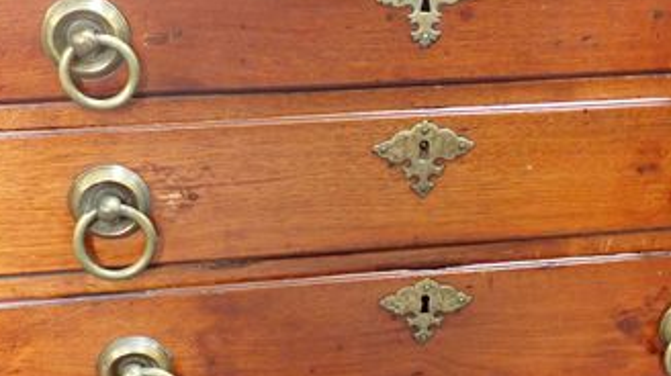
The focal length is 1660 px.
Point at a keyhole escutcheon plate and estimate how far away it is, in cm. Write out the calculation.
Position in the image: (422, 154)
Edge pixels: (381, 158), (473, 144)
Apparent size = √((473 - 381)² + (158 - 144)²) = 93 px
Actual size ≈ 7.7 cm
Depth = focal length × actual size / apparent size = 1660 × 7.7 / 93 = 137.4 cm
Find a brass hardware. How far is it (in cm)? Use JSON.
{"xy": [91, 48], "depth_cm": 127.0}
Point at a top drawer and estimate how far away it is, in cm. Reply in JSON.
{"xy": [377, 29], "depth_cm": 131.8}
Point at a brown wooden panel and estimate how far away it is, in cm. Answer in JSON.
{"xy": [356, 191], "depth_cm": 137.4}
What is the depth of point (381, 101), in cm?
134.8
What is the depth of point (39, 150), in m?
1.310
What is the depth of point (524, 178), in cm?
139.6
